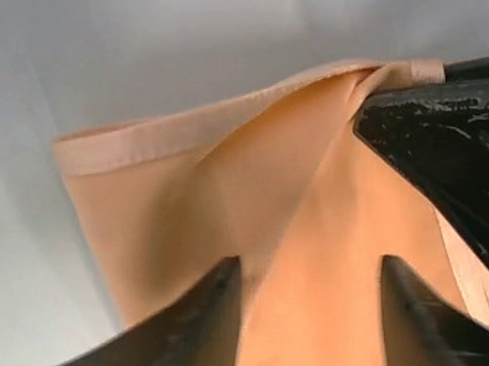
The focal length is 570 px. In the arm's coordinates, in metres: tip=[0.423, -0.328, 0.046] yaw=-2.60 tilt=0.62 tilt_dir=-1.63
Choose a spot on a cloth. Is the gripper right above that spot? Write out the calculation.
Cloth: pixel (282, 197)
Spot straight below the gripper: (286, 239)
Error right in the picture ≈ -0.001 m
Error up in the picture ≈ 0.014 m
Picture right, in the arm's axes = (cos(yaw), sin(yaw)) = (cos(-2.60), sin(-2.60)) = (-0.857, -0.516)
Picture up, in the arm's axes = (-sin(yaw), cos(yaw)) = (0.516, -0.857)
Move = error right * picture right + error up * picture up = -0.001 * (-0.857, -0.516) + 0.014 * (0.516, -0.857) = (0.008, -0.011) m
Target = tip + move = (0.423, -0.328) + (0.008, -0.011) = (0.431, -0.339) m
Length of the move = sqrt(0.008^2 + (-0.011)^2) = 0.014 m
Lined up (within 0.02 m)? 0.014 < 0.02, so yes
